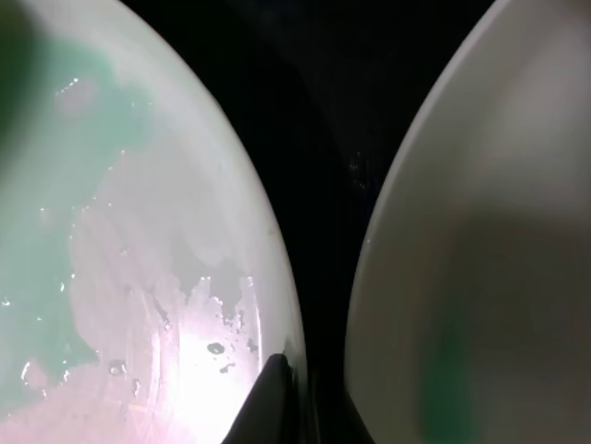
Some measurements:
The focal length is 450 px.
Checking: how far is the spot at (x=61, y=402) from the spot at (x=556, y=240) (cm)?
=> 12.0
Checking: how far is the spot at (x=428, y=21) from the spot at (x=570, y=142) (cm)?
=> 3.6
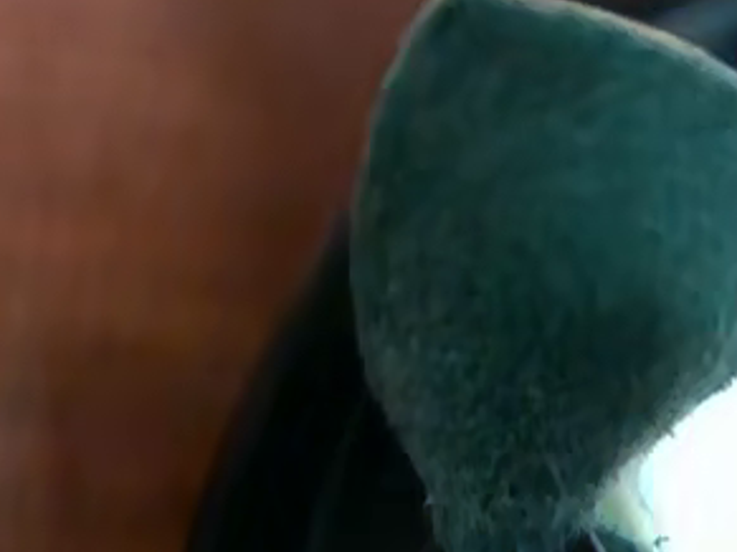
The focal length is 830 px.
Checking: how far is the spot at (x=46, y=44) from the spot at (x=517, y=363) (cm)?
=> 10.2
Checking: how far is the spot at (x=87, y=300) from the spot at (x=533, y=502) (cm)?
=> 8.3
